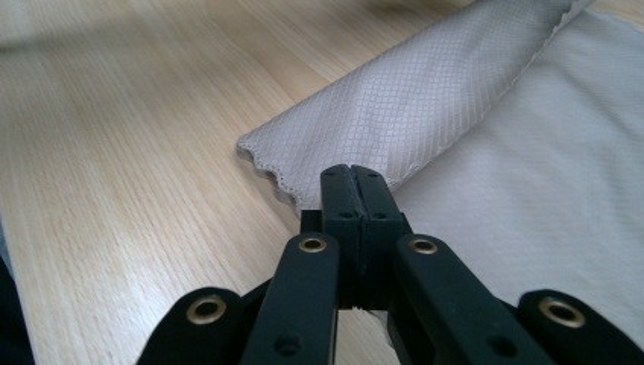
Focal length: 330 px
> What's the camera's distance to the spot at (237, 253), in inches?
4.8 inches.
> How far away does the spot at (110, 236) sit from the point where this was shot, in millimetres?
125 millimetres.
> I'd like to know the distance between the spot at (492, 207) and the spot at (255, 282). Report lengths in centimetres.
9.8 centimetres.
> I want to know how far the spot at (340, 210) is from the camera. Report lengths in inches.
3.2 inches.
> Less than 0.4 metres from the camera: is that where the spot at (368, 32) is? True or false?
True.
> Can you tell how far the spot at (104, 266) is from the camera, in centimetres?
11.8 centimetres.
